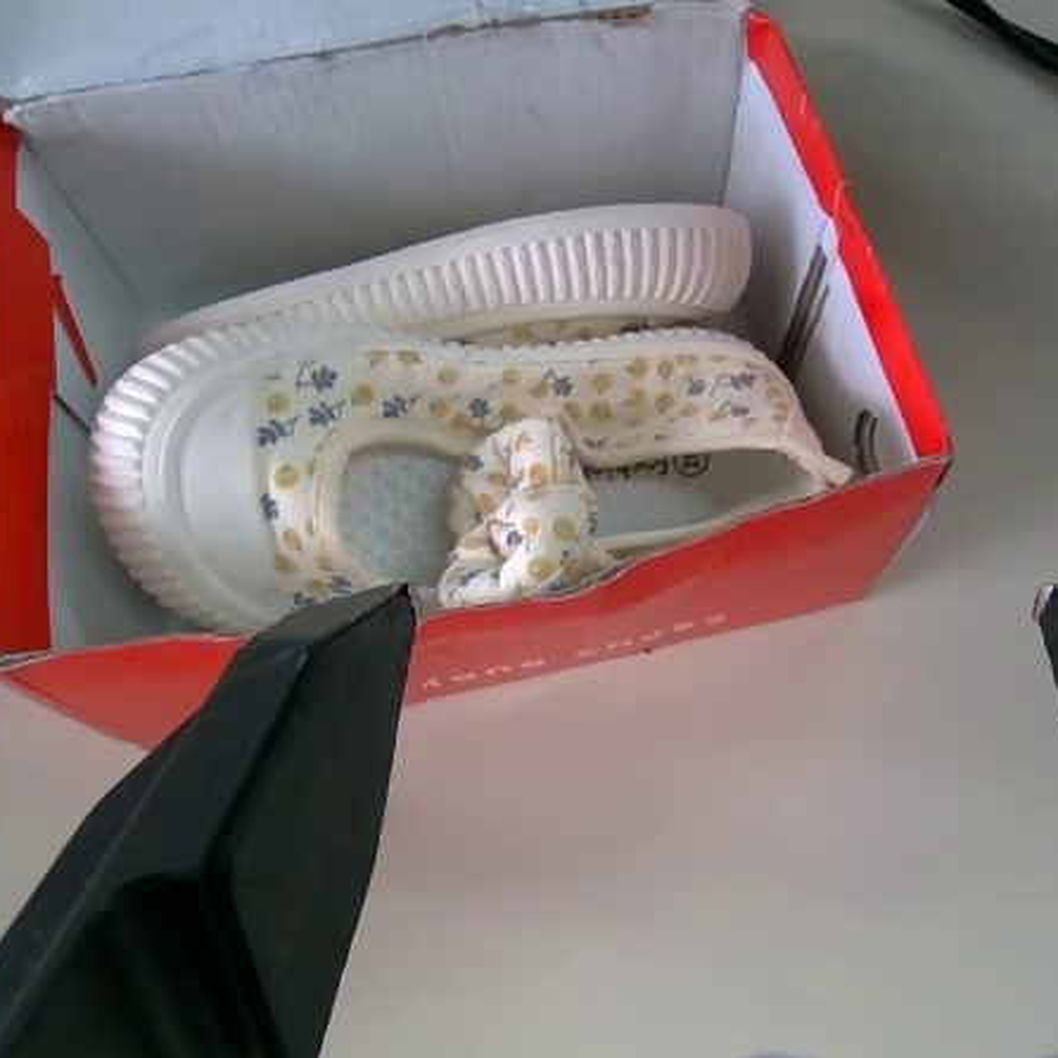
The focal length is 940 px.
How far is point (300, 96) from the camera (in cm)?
21.9
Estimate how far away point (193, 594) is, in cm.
20.1
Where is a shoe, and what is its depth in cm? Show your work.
Location: (271, 473)
Edge pixels: (96, 494), (803, 416)
Size in pixels = √((803 - 96)² + (494 - 416)²) = 711 px
Physical size ≈ 15.6 cm
Depth = focal length · physical size / size in pixels = 940 · 15.6 / 711 = 20.6 cm
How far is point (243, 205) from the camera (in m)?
0.237
